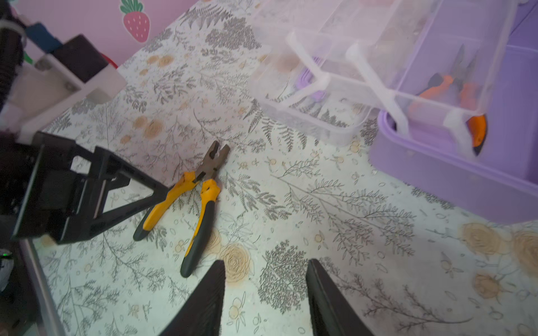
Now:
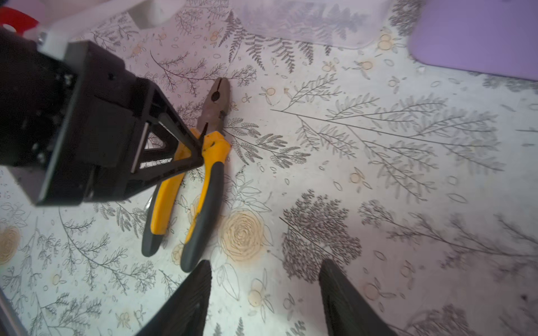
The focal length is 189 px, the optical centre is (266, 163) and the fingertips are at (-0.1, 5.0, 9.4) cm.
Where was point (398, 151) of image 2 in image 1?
[349, 226]
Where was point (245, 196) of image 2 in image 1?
[241, 234]
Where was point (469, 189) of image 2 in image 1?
[390, 263]
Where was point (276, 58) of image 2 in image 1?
[281, 139]
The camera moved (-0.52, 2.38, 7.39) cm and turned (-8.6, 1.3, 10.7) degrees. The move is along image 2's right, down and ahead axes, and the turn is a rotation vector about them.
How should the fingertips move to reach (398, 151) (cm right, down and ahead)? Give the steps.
Match in image 1: (349, 226)
Lens distortion: small
Without the rotation = (349, 226) rotated by (8.6, -1.3, -10.7) degrees = (349, 180)
Parallax in x = 349 - 398 = -49 px
Pixels from centre = 349 - 266 = 83 px
Depth = (focal length · move right - pixels from centre · move ahead) / parallax = (189 · (-0.52) - 83 · 7.39) / (-49) = (-98.28 - 613.37) / (-49) = -711.65 / (-49) = 14.5 cm
Right of the camera = (x - centre x) · depth / focal length = (398 - 266) · 14.5 / 189 = 10.1 cm
Down from the camera = (y - centre y) · depth / focal length = (151 - 163) · 14.5 / 189 = -0.9 cm
From the fingertips = (right, down, depth) - fingertips = (10.1, -0.9, 14.5) - (-0.1, 5.0, 9.4) = (10.2, -5.9, 5.1) cm
Would closing now pinch that exact spot? no
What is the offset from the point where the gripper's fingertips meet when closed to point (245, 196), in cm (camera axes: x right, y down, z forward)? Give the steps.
Match in image 1: (241, 234)
Lens distortion: small, but non-square pixels can throw off triangulation
Depth by eye ≈ 16.4 cm
Right of the camera ≈ -1.9 cm
Down from the camera ≈ 2.6 cm
From the fingertips = (right, down, depth) - fingertips = (-1.9, 2.6, 16.4) - (-0.1, 5.0, 9.4) = (-1.8, -2.4, 7.0) cm
Would closing now pinch that exact spot? no
